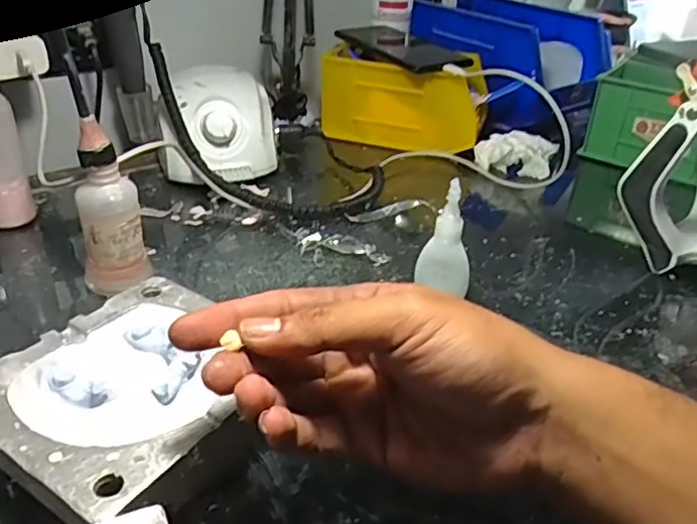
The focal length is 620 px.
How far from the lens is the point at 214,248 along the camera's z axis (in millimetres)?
473

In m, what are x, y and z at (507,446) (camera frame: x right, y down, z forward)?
(0.060, 0.070, 0.234)

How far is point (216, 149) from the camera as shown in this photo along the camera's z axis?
21.30 inches

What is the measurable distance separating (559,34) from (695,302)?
0.416 meters

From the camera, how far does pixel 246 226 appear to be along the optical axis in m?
0.504

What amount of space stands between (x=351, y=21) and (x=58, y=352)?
0.569 m

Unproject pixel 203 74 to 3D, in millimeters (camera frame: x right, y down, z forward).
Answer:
(-138, -179, 590)

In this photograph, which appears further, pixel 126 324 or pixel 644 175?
pixel 644 175

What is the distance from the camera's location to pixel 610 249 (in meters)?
0.508

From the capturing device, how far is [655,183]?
1.416 ft

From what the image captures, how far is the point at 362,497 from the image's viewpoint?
291 mm

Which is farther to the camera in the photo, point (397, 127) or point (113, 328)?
point (397, 127)

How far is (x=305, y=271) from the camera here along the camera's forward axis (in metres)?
0.453

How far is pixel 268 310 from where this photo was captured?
0.251 metres

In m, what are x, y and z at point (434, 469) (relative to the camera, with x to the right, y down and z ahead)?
(0.034, 0.082, 0.245)

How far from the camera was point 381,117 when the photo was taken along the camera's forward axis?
2.148ft

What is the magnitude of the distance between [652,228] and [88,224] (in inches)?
15.34

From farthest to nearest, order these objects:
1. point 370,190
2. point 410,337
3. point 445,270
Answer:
point 370,190 > point 445,270 > point 410,337

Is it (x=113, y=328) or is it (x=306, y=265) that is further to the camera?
(x=306, y=265)

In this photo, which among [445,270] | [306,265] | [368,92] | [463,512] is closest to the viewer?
[463,512]

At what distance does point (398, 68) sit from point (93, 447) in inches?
19.15

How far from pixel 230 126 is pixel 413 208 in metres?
0.172

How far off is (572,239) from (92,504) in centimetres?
42.2
